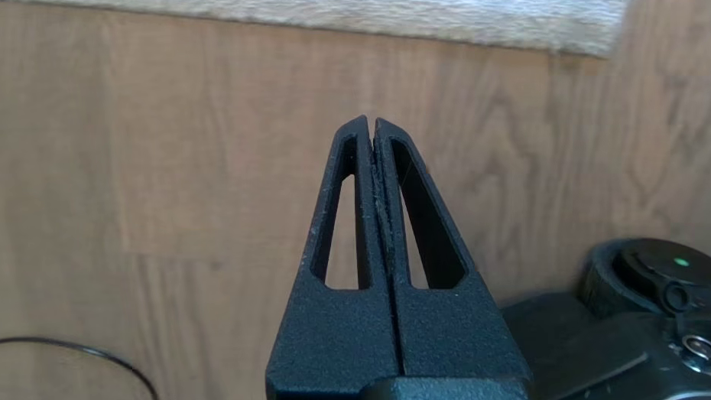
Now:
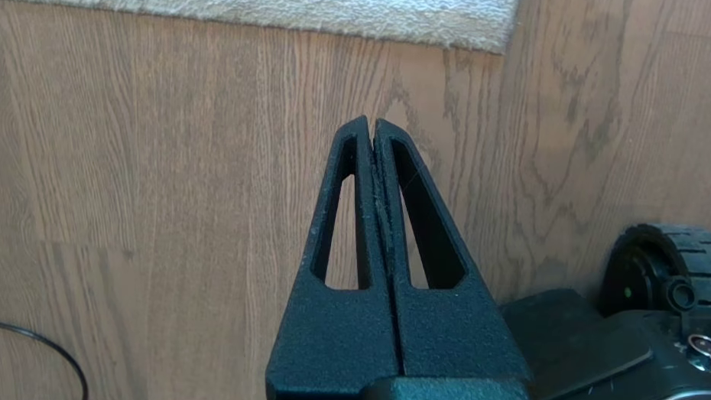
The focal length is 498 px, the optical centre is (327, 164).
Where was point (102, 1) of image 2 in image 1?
[209, 10]
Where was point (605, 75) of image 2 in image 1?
[708, 78]
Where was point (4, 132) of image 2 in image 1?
[97, 144]
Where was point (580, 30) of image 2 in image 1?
[686, 33]
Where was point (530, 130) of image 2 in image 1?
[630, 134]
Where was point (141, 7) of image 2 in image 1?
[249, 15]
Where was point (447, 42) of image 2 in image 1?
[555, 47]
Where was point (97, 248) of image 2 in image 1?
[183, 261]
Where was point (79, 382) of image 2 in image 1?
[150, 398]
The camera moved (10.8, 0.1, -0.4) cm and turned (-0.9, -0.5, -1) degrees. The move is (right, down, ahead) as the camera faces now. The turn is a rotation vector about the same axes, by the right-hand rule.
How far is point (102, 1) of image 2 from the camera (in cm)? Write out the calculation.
Same point in image 1: (209, 10)
Lens distortion: small
With the camera's turn undone = (209, 10) rotated by (0.9, 0.5, 1) degrees = (216, 0)
Shift in x = 216 - 102 = 114 px
Pixels from centre = 216 - 327 = -111 px
Depth = (focal length × move right - pixels from centre × move ahead) / shift = (498 × 10.8 - (-111) × (-0.4)) / 114 = (5378.4 - 44.4) / 114 = 5334 / 114 = 46.8 cm
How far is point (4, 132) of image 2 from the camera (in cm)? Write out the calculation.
Same point in image 1: (97, 144)
Lens distortion: small
With the camera's turn undone = (97, 144) rotated by (0.9, 0.5, 1) degrees = (103, 132)
Shift in x = 103 - 4 = 99 px
Pixels from centre = 103 - 327 = -224 px
Depth = (focal length × move right - pixels from centre × move ahead) / shift = (498 × 10.8 - (-224) × (-0.4)) / 99 = (5378.4 - 89.6) / 99 = 5288.8 / 99 = 53.4 cm
